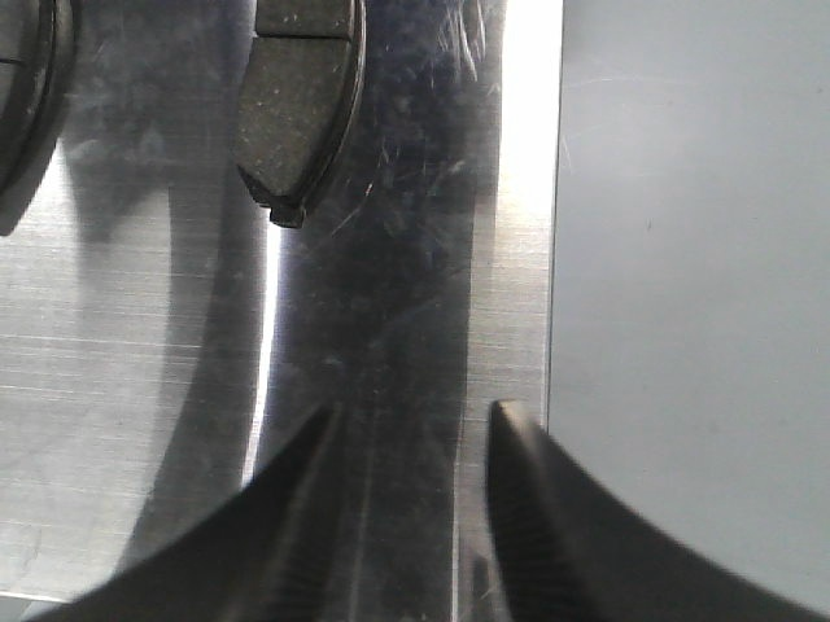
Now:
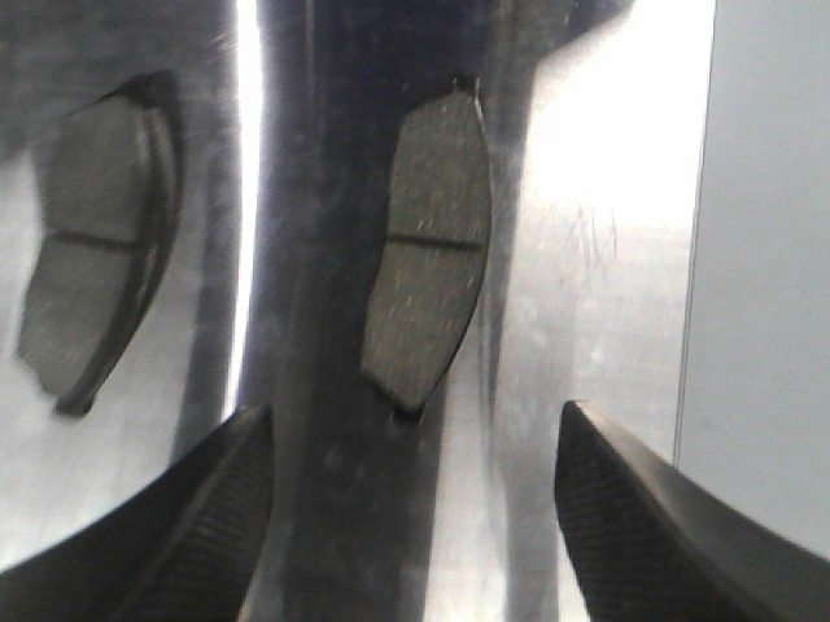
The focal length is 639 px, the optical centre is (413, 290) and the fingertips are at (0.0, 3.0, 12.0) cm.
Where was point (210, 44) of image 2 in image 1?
out of view
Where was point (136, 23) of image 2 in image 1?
out of view
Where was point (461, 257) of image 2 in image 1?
[325, 46]
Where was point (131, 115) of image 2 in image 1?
out of view
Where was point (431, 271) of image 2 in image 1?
[297, 62]
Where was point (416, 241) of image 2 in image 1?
[282, 34]
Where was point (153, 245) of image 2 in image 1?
[42, 66]
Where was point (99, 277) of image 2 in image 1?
out of view
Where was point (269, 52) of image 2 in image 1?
out of view
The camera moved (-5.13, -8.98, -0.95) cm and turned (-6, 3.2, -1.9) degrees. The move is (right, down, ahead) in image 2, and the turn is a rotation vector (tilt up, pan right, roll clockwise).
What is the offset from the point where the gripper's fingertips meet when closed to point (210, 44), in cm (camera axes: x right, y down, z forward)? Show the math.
In image 1: out of view, so can't triangulate
Estimated depth ~ 22.0 cm
Right of the camera = (x - centre x) * depth / focal length = (210 - 413) * 22.0 / 639 = -7.0 cm
Down from the camera = (y - centre y) * depth / focal length = (44 - 290) * 22.0 / 639 = -8.5 cm
From the fingertips = (right, down, depth) - fingertips = (-7.0, -8.5, 22.0) - (0.0, 3.0, 12.0) = (-7.0, -11.5, 10.0) cm
Between the fingers? no
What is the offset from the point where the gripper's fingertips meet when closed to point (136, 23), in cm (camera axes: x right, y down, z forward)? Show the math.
In image 1: out of view, so can't triangulate
Estimated depth ~ 22.3 cm
Right of the camera = (x - centre x) * depth / focal length = (136 - 413) * 22.3 / 639 = -9.7 cm
Down from the camera = (y - centre y) * depth / focal length = (23 - 290) * 22.3 / 639 = -9.3 cm
From the fingertips = (right, down, depth) - fingertips = (-9.7, -9.3, 22.3) - (0.0, 3.0, 12.0) = (-9.7, -12.3, 10.3) cm
Between the fingers? no
